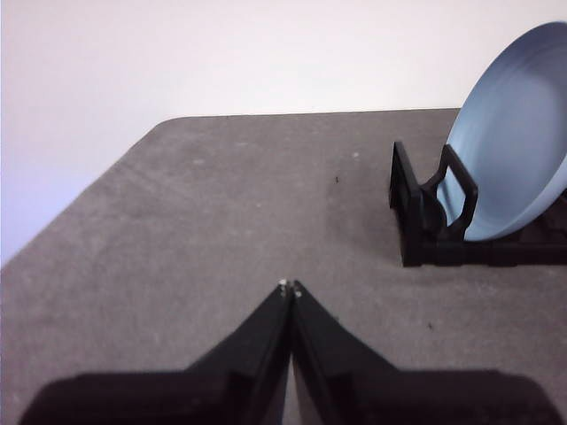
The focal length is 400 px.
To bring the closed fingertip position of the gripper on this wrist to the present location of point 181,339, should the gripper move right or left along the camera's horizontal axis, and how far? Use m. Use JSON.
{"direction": "left", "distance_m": 0.085}

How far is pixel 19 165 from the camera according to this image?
2.760ft

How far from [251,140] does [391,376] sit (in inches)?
24.61

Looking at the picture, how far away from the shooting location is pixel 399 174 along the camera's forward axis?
1.341ft

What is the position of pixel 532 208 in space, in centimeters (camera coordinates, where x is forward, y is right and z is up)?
(29.7, 17.8, 0.3)

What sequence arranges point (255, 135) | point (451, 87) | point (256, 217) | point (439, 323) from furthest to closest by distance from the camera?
point (451, 87) > point (255, 135) > point (256, 217) > point (439, 323)

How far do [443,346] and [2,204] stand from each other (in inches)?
37.68

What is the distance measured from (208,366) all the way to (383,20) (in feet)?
2.327

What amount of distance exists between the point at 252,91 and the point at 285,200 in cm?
33.6

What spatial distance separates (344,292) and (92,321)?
0.700ft

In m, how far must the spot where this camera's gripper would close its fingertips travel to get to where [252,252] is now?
0.275

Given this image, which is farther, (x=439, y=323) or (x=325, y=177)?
(x=325, y=177)

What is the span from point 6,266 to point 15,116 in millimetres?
516

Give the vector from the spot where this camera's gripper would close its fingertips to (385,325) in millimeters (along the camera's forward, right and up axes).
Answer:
(185, 75, -62)

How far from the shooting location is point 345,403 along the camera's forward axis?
6.1cm

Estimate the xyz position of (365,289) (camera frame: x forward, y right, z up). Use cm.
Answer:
(35.3, 6.6, -6.7)

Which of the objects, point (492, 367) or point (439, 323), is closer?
point (492, 367)

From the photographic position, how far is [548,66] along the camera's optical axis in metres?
0.358

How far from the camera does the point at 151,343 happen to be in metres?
0.316

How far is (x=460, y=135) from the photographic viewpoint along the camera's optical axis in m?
0.447

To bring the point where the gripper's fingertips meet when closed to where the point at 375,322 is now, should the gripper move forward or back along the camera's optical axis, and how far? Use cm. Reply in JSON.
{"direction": "forward", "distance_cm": 18.7}

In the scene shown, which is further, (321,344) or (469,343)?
(469,343)

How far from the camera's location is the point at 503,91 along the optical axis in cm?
40.8

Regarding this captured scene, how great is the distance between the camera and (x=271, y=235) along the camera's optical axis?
42.9cm

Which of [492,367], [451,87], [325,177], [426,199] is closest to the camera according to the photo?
[492,367]

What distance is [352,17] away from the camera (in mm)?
671

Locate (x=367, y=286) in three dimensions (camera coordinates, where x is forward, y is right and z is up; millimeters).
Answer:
(355, 68, -65)
